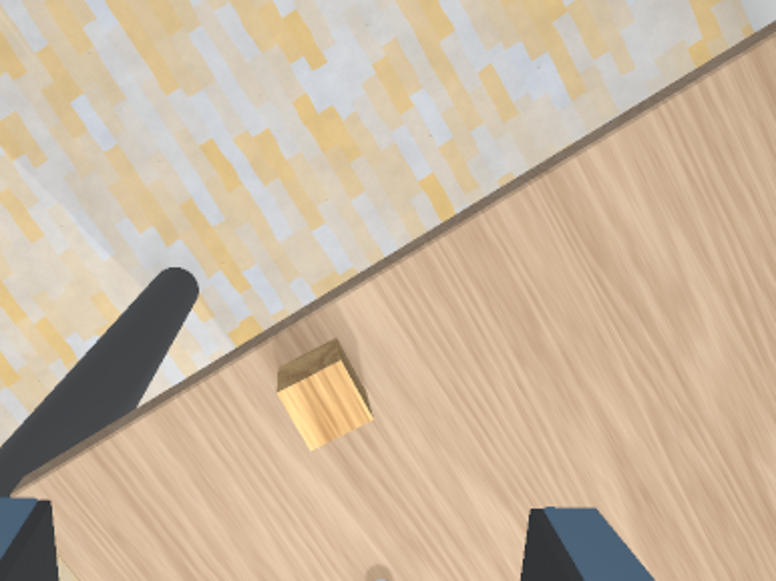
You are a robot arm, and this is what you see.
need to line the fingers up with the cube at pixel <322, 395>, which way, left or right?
right
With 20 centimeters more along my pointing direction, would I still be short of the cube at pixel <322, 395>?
yes
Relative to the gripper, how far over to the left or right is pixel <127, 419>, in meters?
0.122 meters left
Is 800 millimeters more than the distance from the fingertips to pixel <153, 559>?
yes
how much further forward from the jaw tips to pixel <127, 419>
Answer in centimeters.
approximately 34.1 centimeters
